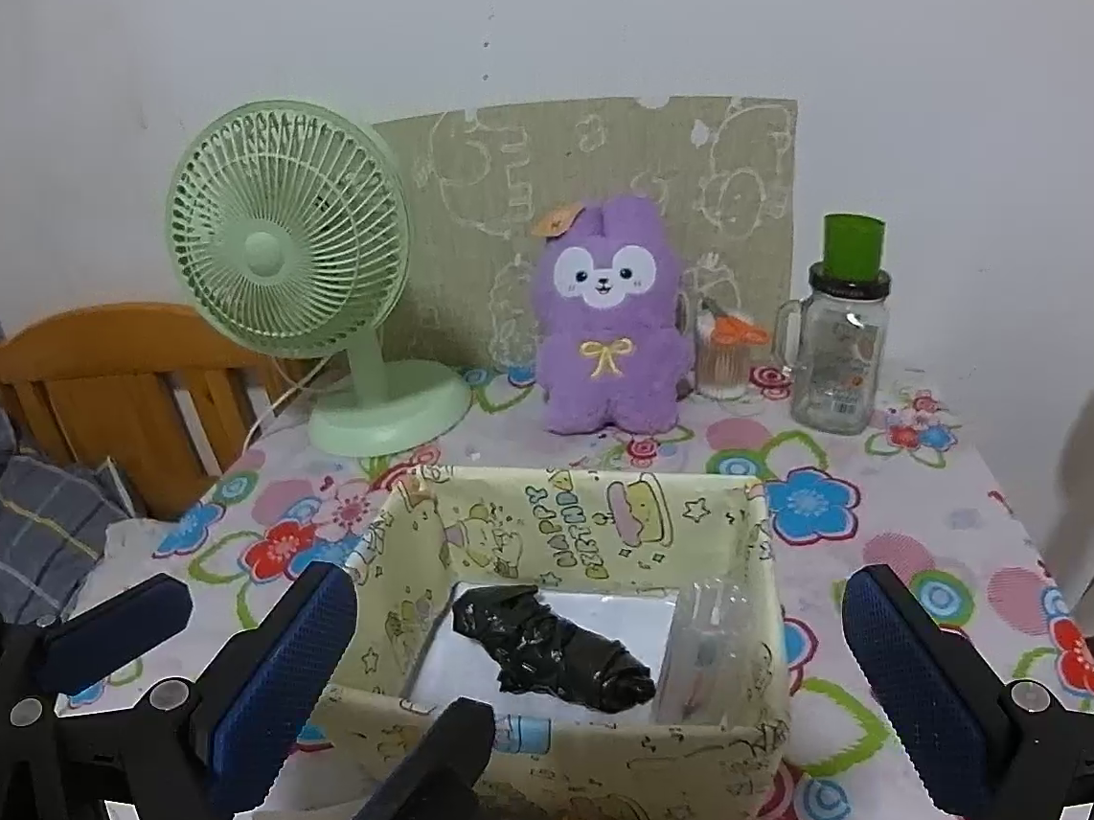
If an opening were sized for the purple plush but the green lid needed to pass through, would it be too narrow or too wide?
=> too wide
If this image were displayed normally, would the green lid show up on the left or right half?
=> right
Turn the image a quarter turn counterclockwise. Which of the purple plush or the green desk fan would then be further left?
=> the green desk fan
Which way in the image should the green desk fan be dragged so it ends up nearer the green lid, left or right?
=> right
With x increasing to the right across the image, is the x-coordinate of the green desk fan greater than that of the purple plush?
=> no
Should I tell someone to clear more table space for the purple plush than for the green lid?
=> yes
